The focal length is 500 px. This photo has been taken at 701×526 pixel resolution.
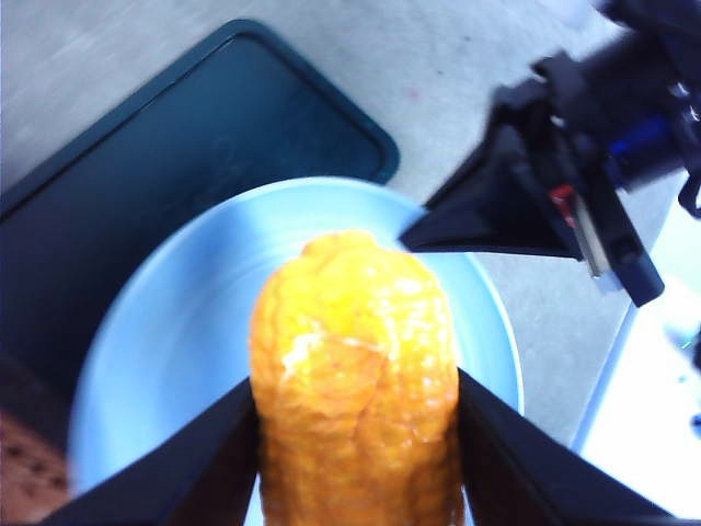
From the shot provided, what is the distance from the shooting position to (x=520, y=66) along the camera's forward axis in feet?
1.534

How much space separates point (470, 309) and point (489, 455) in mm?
215

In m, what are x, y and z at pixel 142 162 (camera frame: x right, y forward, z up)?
(-0.137, 0.318, 0.064)

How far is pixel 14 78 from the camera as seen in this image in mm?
310

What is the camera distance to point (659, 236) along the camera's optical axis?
46.0cm

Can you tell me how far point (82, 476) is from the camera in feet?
0.677

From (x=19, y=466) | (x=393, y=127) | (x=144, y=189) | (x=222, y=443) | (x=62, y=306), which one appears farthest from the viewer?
(x=393, y=127)

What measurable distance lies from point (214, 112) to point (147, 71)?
5.1 cm

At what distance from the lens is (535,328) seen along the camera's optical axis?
0.386m

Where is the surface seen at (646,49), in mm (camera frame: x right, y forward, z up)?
(115, 200, 86)

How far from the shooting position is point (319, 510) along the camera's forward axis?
95 mm

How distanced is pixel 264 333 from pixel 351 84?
336 millimetres

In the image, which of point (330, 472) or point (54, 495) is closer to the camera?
point (330, 472)

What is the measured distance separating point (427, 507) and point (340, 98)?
33.5 cm

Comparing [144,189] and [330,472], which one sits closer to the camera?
[330,472]

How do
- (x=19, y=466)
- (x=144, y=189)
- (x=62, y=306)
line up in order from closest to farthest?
(x=19, y=466), (x=62, y=306), (x=144, y=189)

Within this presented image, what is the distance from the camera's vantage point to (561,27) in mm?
503

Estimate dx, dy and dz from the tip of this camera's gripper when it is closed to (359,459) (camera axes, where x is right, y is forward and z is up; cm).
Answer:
(-0.1, -3.1, -0.7)

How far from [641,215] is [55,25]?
0.491 meters

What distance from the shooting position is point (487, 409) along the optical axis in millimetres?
98

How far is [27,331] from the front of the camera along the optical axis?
27.1 centimetres

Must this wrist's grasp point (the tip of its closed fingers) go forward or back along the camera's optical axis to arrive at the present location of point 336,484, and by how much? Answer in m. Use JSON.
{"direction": "back", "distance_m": 0.030}

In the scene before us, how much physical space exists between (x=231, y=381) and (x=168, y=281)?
0.198 ft

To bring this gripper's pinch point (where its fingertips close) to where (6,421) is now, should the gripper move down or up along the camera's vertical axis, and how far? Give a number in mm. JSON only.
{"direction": "down", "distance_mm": 37}

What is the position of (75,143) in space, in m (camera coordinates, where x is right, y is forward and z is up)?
(-0.173, 0.304, 0.073)

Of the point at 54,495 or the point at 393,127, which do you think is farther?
the point at 393,127

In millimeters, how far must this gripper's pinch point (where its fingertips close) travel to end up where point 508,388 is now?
194
